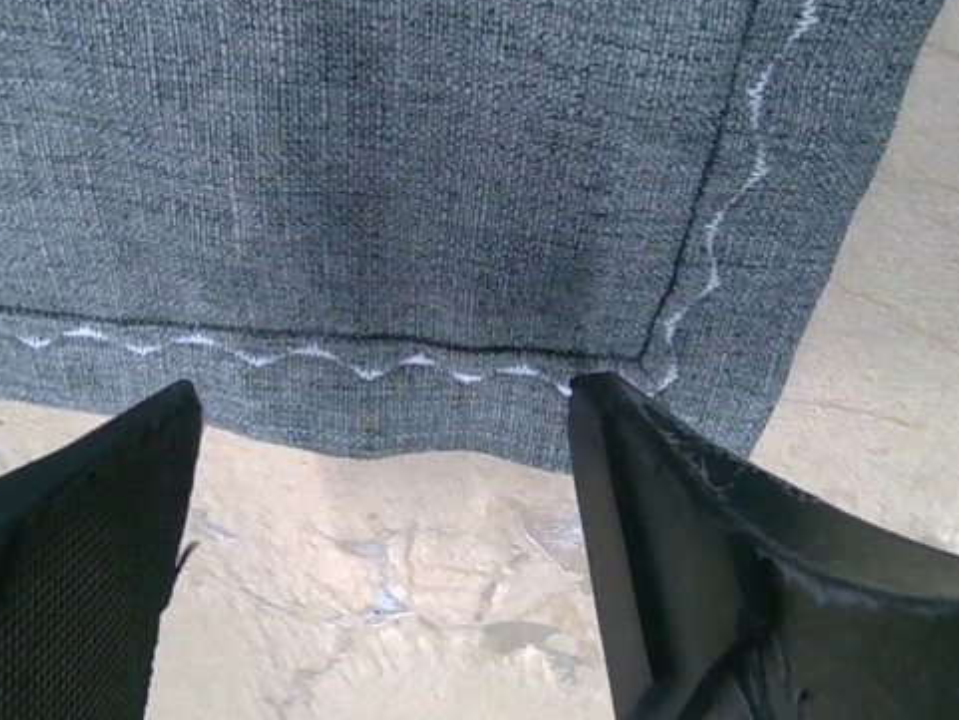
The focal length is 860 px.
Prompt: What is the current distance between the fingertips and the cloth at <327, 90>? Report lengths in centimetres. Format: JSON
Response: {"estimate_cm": 5.3}

